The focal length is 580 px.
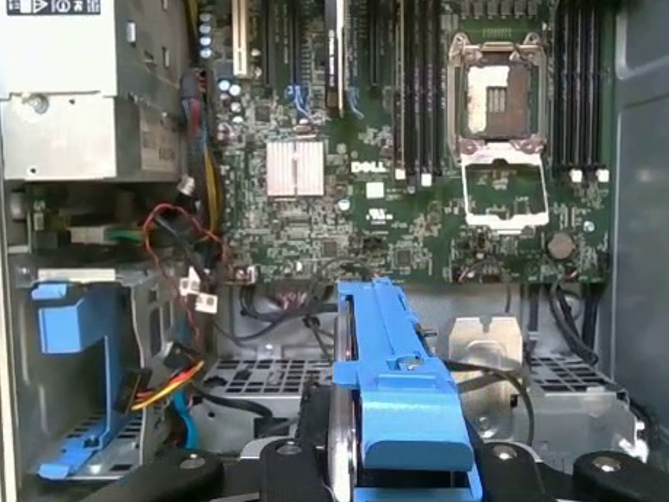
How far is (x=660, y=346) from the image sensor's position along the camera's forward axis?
38.8 cm

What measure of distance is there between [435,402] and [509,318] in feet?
0.968

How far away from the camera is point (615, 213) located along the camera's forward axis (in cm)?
45.5

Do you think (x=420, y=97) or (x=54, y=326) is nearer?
(x=54, y=326)

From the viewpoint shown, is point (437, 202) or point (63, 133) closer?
point (63, 133)

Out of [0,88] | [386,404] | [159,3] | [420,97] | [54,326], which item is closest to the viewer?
[386,404]

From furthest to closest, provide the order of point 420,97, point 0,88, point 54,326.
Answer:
1. point 420,97
2. point 54,326
3. point 0,88

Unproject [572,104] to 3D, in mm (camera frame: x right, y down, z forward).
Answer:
(185, -114, 446)

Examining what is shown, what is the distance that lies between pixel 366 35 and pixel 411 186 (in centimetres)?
12.1

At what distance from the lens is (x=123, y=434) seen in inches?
15.02

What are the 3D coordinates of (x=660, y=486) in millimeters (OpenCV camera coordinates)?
(57, 41, 101)

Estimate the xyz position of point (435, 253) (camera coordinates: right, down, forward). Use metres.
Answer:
(0.080, 0.002, 0.461)

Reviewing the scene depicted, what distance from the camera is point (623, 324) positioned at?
0.449m

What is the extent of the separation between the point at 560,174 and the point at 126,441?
37.1cm

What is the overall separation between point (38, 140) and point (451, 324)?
10.78 inches

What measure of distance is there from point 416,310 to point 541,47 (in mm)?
228

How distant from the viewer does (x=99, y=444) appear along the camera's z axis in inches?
14.32

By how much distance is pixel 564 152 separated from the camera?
45.0cm

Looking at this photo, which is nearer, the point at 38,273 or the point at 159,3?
the point at 38,273

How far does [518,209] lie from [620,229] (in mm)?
81

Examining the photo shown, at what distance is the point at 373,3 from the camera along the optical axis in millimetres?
434

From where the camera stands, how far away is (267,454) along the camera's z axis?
0.105m

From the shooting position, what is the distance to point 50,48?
0.991 feet
